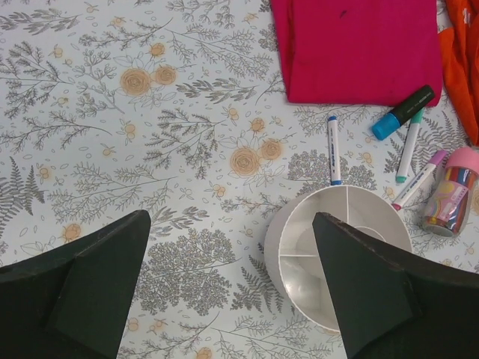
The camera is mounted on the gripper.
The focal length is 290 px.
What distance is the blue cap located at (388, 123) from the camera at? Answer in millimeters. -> Approximately 414 mm.
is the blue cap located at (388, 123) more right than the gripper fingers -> yes
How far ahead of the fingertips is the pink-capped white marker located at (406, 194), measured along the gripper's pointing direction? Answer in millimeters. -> 170 mm forward.
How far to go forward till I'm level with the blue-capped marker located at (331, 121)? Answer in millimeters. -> 251 mm forward.
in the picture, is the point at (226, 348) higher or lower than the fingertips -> The point at (226, 348) is lower in the picture.
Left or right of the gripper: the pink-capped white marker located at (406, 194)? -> From what I can see, right.
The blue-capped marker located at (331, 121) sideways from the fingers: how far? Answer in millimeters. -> Around 139 mm right.
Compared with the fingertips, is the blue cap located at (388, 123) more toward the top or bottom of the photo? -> The blue cap located at (388, 123) is closer to the top edge than the fingertips.
